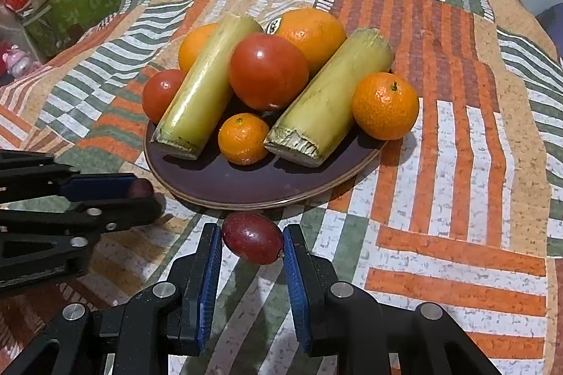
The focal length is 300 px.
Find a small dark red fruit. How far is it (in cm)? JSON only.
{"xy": [253, 237], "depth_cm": 11.2}
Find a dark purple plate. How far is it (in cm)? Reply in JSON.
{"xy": [213, 183], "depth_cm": 18.6}
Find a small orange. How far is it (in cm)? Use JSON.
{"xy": [384, 104], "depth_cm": 13.7}
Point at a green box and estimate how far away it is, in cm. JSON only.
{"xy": [60, 22], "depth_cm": 111.5}
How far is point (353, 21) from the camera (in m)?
0.28
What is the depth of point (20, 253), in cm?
9.4
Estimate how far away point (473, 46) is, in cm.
22.8
